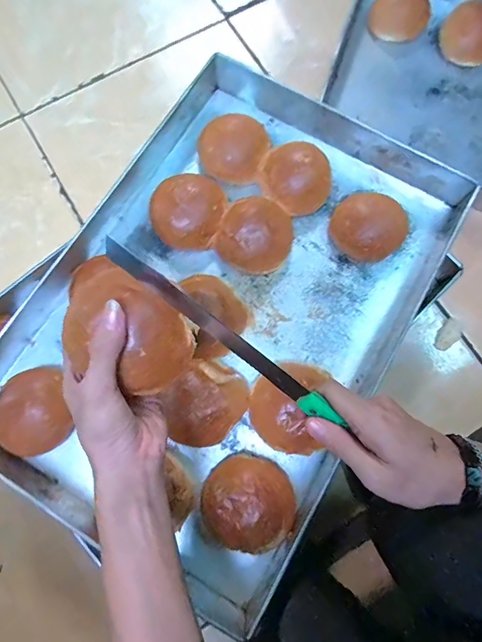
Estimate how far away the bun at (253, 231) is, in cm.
54.4
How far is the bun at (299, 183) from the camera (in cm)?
56.0
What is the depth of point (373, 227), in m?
0.513
